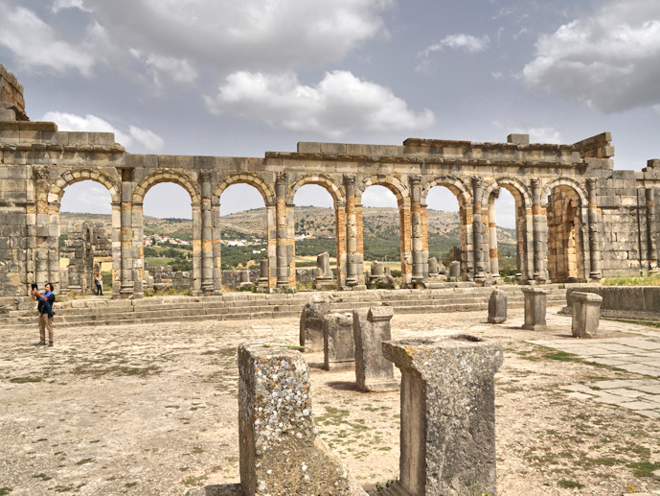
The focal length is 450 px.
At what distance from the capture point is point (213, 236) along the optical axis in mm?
17403

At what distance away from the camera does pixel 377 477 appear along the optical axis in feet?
11.4

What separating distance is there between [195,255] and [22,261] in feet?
18.9

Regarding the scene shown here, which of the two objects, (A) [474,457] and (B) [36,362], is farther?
(B) [36,362]

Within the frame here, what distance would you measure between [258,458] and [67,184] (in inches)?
674

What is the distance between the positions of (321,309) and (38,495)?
5.71 metres

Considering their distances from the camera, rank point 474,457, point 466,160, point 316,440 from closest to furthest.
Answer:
point 316,440 < point 474,457 < point 466,160

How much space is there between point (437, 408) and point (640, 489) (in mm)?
1703

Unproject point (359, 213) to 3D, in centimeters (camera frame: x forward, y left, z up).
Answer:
(1874, -124, 144)

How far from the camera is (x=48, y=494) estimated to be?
332 centimetres

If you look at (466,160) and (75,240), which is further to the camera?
(75,240)

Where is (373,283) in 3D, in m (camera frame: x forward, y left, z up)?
(19.65, -1.89, -1.56)

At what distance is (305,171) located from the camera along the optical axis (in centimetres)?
1825

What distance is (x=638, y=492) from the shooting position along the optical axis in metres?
3.07

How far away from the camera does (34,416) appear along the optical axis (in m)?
5.08

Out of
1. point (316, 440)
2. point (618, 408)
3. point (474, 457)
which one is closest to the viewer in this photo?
point (316, 440)

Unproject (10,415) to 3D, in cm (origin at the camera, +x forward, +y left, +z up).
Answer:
(514, 369, -193)

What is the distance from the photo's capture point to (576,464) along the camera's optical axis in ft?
11.8

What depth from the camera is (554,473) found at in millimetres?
3466

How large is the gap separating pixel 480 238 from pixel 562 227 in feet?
22.1

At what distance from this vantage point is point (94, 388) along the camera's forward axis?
20.9 feet

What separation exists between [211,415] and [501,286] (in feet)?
53.7
